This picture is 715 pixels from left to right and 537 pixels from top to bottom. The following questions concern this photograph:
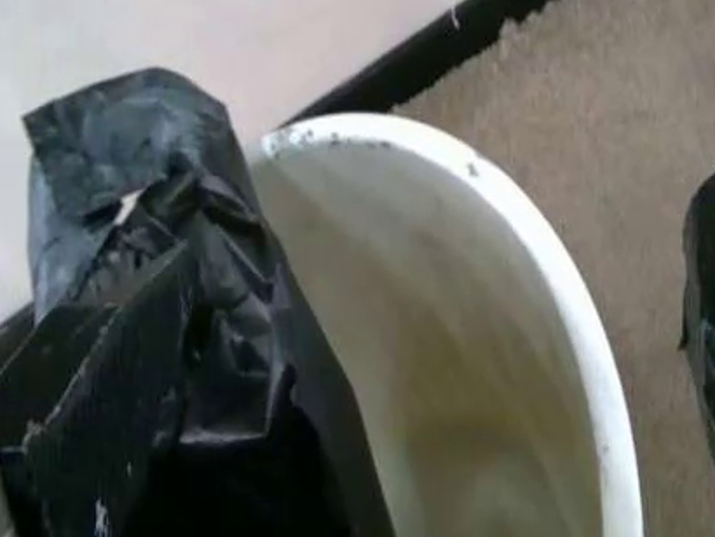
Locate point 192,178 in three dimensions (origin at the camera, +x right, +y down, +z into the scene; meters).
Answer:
(-0.066, -0.027, 0.229)

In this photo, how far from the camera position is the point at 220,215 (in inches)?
8.58

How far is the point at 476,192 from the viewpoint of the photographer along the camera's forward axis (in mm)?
204

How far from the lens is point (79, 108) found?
264 millimetres

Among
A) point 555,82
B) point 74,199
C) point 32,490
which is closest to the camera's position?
point 32,490

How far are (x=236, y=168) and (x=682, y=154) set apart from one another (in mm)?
392

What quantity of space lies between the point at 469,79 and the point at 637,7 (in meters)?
0.164

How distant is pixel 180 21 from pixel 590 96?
37.2cm

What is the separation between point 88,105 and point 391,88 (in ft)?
1.220

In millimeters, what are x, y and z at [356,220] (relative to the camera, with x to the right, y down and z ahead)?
(0, -17, 273)

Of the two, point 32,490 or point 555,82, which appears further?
point 555,82

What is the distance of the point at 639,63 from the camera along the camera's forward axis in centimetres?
49.7

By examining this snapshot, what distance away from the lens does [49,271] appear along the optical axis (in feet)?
0.913

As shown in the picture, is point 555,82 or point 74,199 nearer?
point 74,199

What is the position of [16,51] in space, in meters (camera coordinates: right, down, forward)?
(-0.286, -0.137, 0.481)

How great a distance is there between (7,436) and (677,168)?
49.6cm

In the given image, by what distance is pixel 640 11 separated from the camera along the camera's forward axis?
1.680 feet

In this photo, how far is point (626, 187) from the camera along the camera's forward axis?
466 millimetres

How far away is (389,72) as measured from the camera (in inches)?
22.66

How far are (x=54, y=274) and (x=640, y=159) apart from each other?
17.21 inches

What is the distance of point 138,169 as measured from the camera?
26.7cm

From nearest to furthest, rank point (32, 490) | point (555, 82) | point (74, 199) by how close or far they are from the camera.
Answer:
point (32, 490)
point (74, 199)
point (555, 82)
